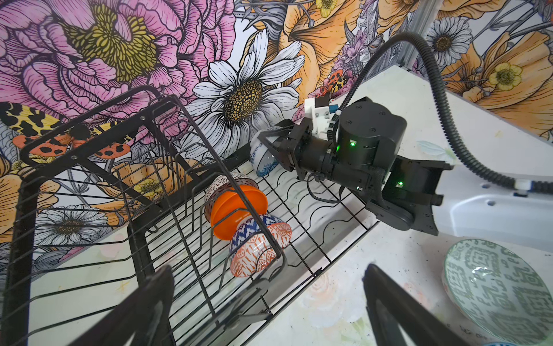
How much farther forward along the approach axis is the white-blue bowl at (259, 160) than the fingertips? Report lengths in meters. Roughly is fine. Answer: ~0.28 m
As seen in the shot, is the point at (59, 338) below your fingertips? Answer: yes
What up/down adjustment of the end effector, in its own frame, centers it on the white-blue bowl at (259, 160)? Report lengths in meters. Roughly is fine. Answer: 0.07 m down
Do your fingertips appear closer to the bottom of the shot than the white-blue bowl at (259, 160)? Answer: yes
